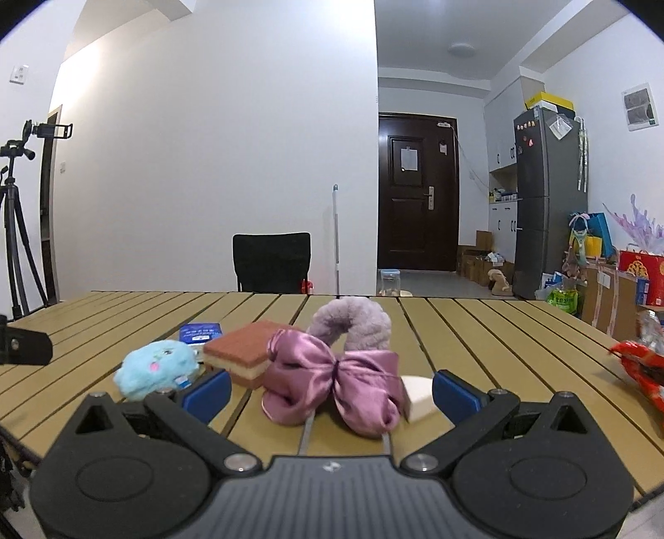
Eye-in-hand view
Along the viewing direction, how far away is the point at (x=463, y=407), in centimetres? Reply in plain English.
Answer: Looking through the camera, the point at (x=463, y=407) is about 10.0 centimetres away.
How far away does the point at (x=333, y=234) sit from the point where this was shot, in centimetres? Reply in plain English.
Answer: The point at (x=333, y=234) sits 175.6 centimetres from the camera.
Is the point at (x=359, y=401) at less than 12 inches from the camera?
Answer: yes
